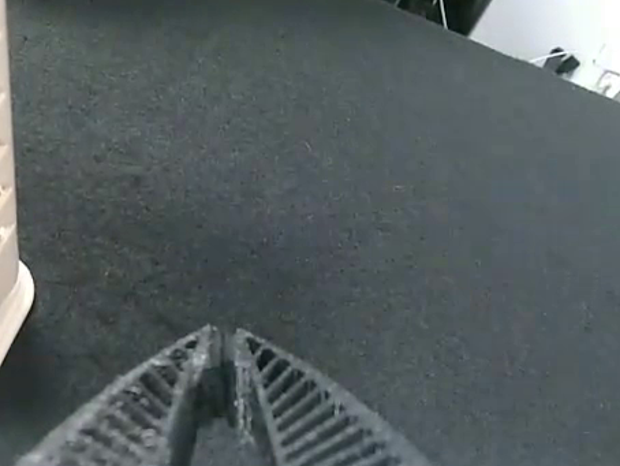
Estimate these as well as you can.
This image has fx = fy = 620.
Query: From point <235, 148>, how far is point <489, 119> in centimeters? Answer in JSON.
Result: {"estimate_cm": 15.9}
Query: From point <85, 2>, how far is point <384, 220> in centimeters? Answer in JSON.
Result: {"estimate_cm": 19.3}
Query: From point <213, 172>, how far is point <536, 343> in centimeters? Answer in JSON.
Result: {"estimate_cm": 15.3}
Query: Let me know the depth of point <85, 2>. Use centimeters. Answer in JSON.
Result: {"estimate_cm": 31.9}
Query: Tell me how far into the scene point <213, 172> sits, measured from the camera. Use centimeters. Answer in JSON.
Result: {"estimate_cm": 26.8}
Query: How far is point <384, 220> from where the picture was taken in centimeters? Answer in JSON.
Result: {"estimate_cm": 28.2}
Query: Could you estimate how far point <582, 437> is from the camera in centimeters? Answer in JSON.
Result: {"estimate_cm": 24.0}
